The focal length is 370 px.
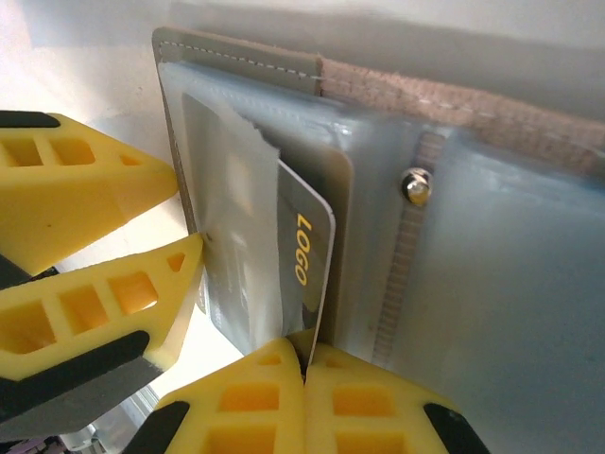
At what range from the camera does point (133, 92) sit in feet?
0.43

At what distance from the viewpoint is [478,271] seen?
6.6 centimetres

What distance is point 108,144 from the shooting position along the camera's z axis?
117 mm

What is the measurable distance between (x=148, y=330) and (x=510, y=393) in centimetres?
8.0

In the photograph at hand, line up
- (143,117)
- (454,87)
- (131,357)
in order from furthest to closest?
(143,117) → (131,357) → (454,87)

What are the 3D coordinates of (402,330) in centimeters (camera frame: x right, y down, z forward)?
(2.3, 2.3, 8.2)

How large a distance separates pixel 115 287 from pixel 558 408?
3.85 inches

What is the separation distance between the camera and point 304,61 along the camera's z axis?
0.250 ft

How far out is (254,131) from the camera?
0.08 metres

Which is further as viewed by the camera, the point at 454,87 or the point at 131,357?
the point at 131,357

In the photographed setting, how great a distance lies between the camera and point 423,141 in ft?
0.21

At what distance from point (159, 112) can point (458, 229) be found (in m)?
0.10

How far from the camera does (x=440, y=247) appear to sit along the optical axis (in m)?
0.07

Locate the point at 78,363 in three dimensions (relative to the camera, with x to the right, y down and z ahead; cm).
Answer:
(-4.6, 2.9, 7.7)

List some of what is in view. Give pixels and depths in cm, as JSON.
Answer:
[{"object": "snap stud", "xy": [414, 184], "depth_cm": 6.6}]

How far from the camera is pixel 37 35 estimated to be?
168 mm

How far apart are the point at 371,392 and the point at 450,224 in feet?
0.11

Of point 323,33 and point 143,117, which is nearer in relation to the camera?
point 323,33
